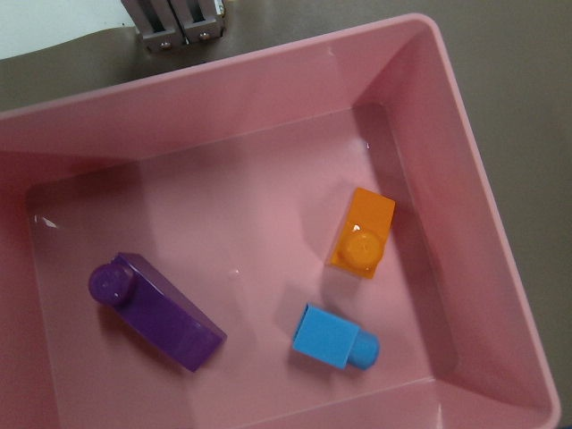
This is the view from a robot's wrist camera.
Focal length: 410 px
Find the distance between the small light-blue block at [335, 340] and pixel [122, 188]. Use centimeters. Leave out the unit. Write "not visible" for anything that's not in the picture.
20.4

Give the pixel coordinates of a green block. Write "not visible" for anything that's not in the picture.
not visible

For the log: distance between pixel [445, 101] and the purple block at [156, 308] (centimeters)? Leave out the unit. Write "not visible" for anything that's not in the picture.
23.0

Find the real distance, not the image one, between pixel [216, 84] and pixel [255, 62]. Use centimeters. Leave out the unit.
3.0

